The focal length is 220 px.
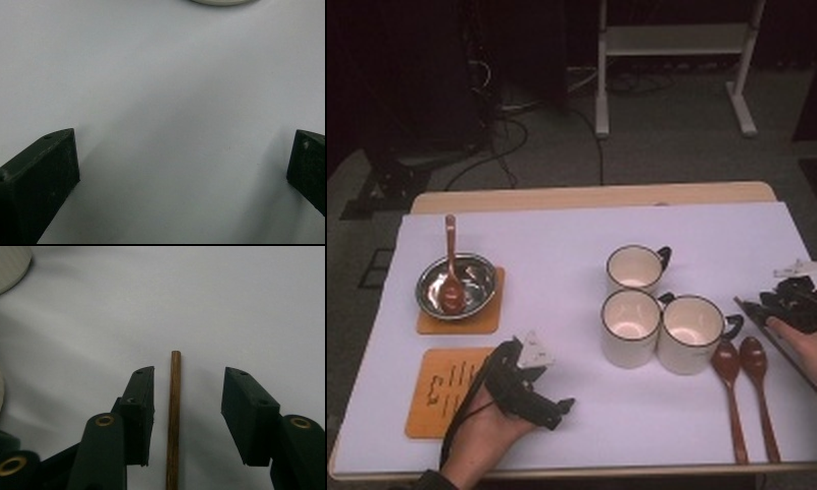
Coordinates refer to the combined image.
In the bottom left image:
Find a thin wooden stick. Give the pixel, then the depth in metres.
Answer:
(174, 414), 0.124 metres

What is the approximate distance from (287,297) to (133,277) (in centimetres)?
12.1

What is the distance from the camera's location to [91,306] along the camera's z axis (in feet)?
0.542

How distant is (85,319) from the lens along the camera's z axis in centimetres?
16.0

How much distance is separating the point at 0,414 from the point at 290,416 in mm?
148

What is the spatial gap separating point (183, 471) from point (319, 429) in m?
0.070

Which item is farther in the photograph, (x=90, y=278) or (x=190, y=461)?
(x=90, y=278)

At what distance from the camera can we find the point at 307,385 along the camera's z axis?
13.0cm

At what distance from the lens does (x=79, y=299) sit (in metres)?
0.169

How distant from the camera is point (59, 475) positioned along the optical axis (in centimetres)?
6.1

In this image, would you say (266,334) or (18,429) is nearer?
(18,429)

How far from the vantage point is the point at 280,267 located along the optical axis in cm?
17.9

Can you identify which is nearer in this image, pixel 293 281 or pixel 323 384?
pixel 323 384

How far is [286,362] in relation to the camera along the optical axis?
0.454 ft

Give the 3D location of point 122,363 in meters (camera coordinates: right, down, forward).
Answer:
(-0.026, -0.003, 0.142)

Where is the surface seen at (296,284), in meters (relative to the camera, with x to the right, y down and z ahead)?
(0.105, -0.066, 0.170)

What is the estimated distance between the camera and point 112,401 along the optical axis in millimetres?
130

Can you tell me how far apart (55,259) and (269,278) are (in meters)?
0.180
